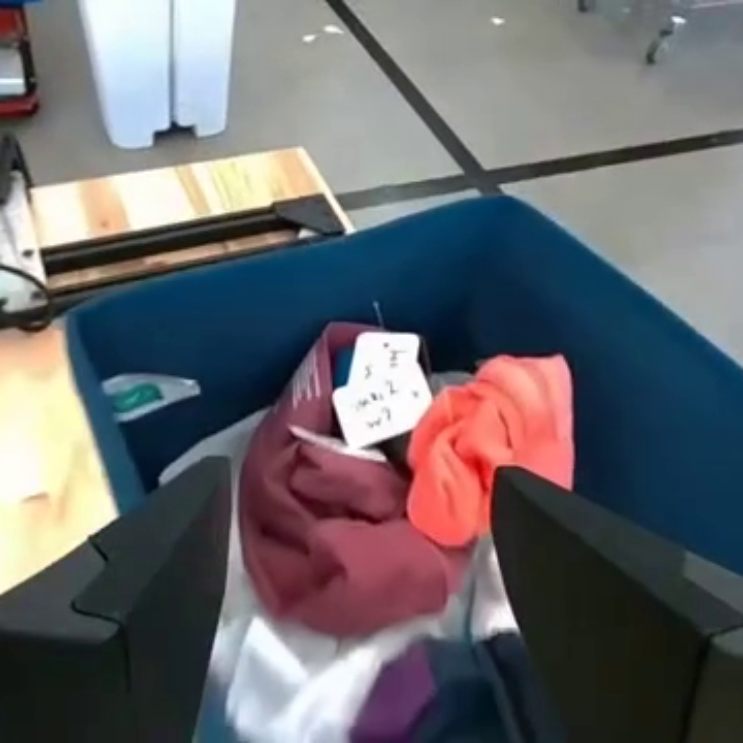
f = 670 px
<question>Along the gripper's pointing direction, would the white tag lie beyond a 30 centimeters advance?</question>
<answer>nope</answer>
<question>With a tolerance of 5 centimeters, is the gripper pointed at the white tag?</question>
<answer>nope</answer>
